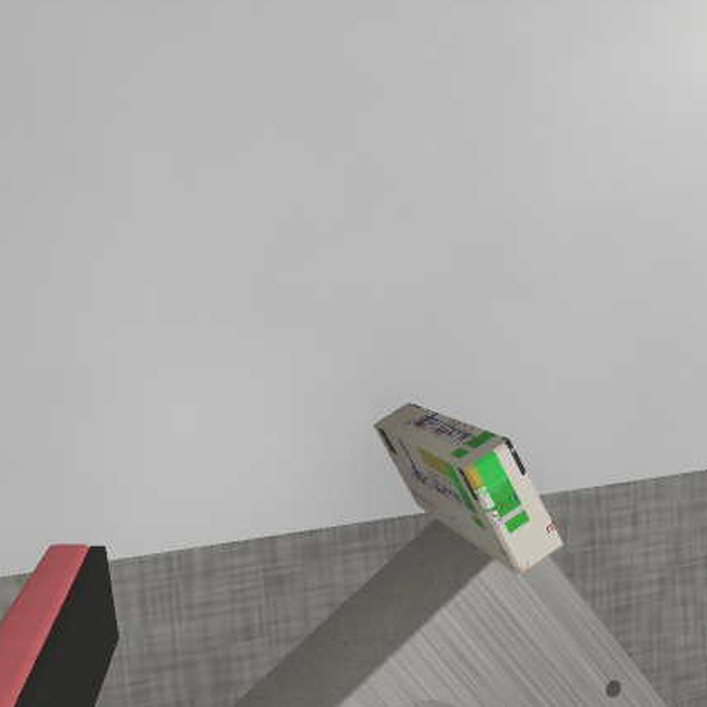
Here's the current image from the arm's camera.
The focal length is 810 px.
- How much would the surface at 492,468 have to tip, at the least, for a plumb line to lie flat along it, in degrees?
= 89
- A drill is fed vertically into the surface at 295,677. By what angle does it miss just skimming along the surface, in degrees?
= 0
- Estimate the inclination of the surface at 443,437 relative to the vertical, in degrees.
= 0
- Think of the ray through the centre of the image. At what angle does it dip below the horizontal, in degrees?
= 73
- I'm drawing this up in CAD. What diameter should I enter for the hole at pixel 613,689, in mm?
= 5
